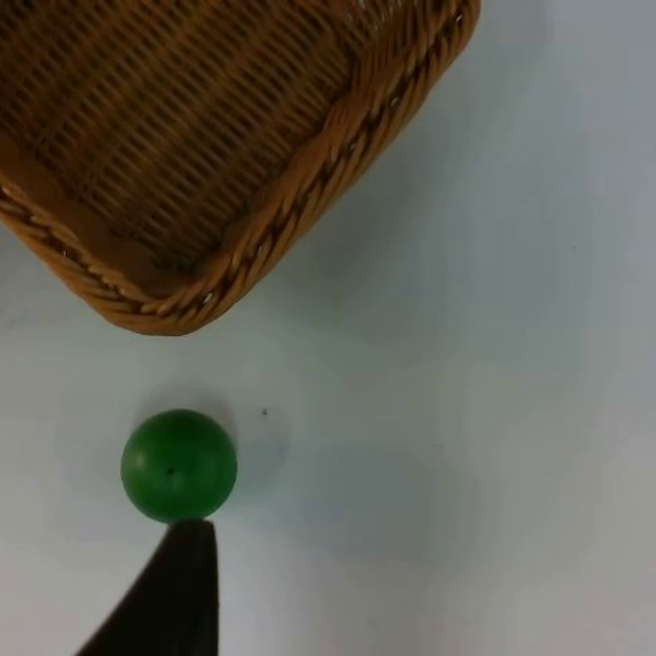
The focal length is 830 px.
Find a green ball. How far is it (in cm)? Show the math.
Location: (176, 466)
Edge pixels: (120, 473), (237, 458)
Size in the image = √((237 − 120)² + (473 − 458)²) = 118 px
Real size ≈ 4.3 cm
Depth = focal length × real size ÷ size in the image = 830 × 4.3 ÷ 118 = 30.2 cm
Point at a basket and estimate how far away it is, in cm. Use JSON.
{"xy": [161, 308], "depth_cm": 27.7}
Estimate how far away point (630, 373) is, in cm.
33.9
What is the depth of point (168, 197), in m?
0.340
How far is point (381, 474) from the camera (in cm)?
33.6
